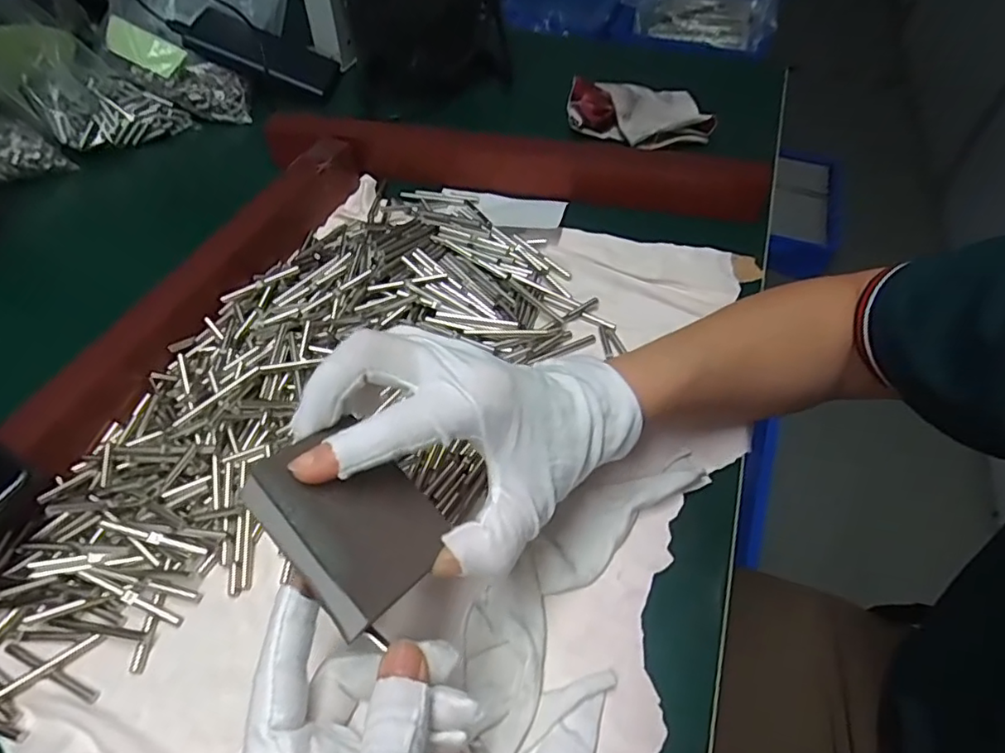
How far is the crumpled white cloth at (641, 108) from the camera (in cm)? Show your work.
Opposite edges: (566, 107), (715, 127)
Real size ≈ 13.4 cm
Size in the image = √((715 - 566)² + (127 - 107)²) = 150 px
Focal length ≈ 590 px
Depth = focal length · real size / size in the image = 590 · 13.4 / 150 = 52.7 cm
